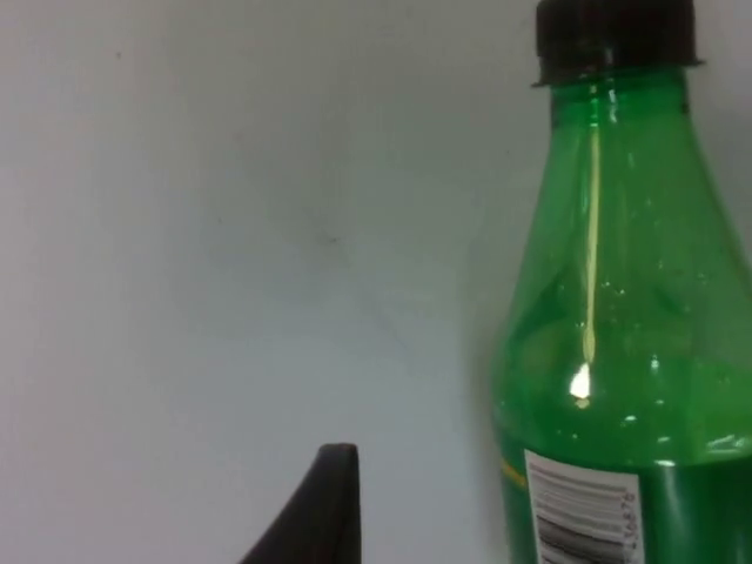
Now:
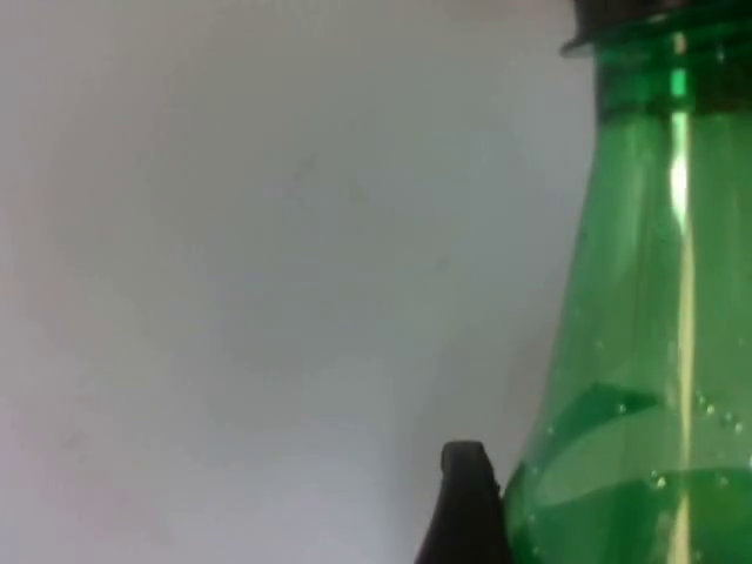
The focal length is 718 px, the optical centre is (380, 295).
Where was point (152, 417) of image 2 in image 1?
[395, 243]
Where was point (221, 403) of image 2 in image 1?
[457, 243]
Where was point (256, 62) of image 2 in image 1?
out of view
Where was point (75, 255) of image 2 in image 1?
[361, 81]
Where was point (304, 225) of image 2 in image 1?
hidden
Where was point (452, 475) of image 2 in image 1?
on the gripper
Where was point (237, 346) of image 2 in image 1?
[483, 192]
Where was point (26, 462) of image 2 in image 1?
[284, 261]
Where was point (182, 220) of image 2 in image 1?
[461, 62]
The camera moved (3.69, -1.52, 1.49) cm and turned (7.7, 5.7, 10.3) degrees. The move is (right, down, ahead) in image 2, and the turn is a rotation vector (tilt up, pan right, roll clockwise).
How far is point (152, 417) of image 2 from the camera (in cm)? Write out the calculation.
In image 1: (395, 243)
Lens distortion: small
With the camera's turn undone = (395, 243) rotated by (-7.7, -5.7, -10.3) degrees = (323, 344)
Disparity in x = 323 − 152 = 171 px
Pixels from centre = 323 − 380 = -57 px
Depth = (focal length × move right − pixels from centre × move ahead) / disparity = (718 × 3.69 − (-57) × 1.49) / 171 = (2649.42 − (-84.93)) / 171 = 2734.35 / 171 = 16.0 cm
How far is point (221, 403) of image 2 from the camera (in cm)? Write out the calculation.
In image 1: (457, 243)
Lens distortion: small
With the camera's turn undone = (457, 243) rotated by (-7.7, -5.7, -10.3) degrees = (384, 333)
Disparity in x = 384 − 221 = 163 px
Pixels from centre = 384 − 380 = 4 px
Depth = (focal length × move right − pixels from centre × move ahead) / disparity = (718 × 3.69 − 4 × 1.49) / 163 = (2649.42 − 5.96) / 163 = 2643.46 / 163 = 16.2 cm
